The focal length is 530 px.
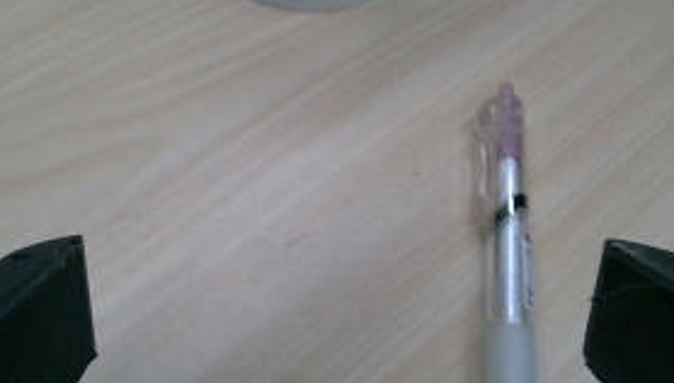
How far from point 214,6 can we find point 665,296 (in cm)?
19.7

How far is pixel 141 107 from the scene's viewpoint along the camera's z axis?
180mm

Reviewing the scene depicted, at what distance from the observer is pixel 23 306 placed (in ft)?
0.21

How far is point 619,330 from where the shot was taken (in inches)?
3.30

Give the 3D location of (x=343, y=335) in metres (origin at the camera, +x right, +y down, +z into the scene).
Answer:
(0.001, 0.038, 0.136)

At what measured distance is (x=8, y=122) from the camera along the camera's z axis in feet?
0.56

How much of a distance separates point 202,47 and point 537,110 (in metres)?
0.13

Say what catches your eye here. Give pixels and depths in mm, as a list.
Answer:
- pen (507, 304): 144 mm

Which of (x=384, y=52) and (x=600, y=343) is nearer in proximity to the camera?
(x=600, y=343)

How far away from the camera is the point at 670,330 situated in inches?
2.99

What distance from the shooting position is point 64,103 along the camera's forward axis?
17.8cm

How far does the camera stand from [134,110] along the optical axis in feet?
0.59

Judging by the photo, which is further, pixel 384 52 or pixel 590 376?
pixel 384 52

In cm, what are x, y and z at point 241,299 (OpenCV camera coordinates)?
(-2.6, 2.9, 13.9)

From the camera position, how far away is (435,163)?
0.581 ft

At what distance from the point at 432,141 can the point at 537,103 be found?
0.05 meters

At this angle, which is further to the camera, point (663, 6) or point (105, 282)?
point (663, 6)

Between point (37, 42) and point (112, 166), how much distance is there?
7.5 centimetres
